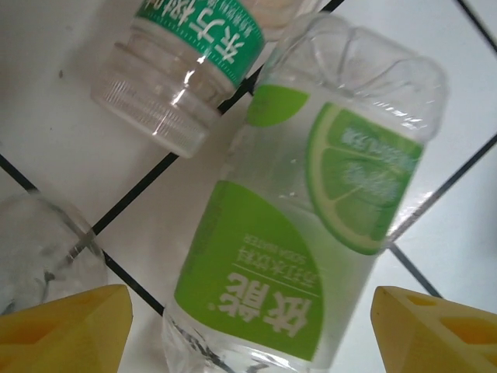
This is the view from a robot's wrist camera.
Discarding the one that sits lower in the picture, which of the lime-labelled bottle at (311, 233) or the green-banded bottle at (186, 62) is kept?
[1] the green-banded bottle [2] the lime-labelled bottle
[1]
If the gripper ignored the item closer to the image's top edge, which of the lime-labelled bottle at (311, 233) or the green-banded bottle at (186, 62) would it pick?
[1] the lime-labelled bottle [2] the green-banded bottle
[1]
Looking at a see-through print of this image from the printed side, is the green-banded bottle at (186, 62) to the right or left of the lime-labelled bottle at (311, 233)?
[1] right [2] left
[2]
